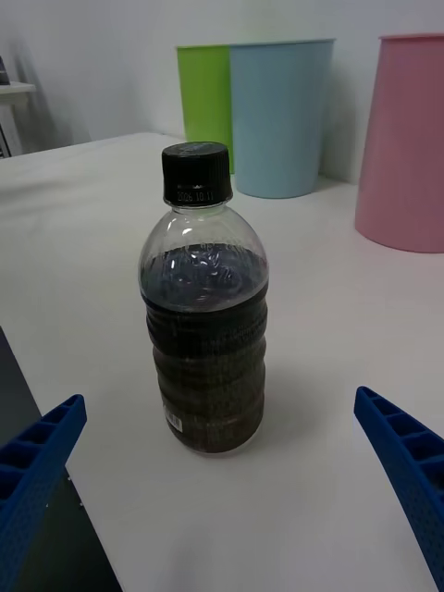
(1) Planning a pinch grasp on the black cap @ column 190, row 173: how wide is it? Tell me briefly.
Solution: The width across the black cap @ column 190, row 173 works out to 2.8 cm.
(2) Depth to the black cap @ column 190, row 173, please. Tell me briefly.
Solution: Looking through the camera, the black cap @ column 190, row 173 is about 15.1 cm away.
